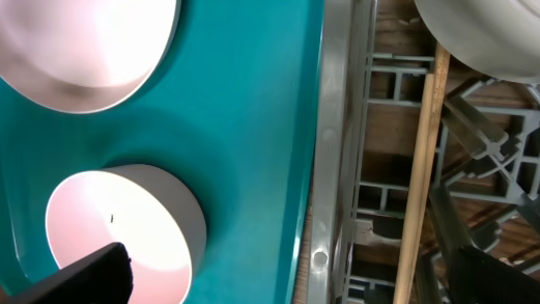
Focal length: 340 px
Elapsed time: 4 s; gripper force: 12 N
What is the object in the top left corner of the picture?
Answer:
A white bowl
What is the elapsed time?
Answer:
4 s
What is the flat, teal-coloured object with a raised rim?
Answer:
It is a tray.
From the camera's point of view, which is nearer: the thin wooden chopstick at [417, 192] or the spot at [221, 243]?
Answer:
The thin wooden chopstick at [417, 192]
Straight-line distance, the thin wooden chopstick at [417, 192] to the spot at [406, 222]?
Answer:
20mm
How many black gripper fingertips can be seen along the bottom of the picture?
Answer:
Two
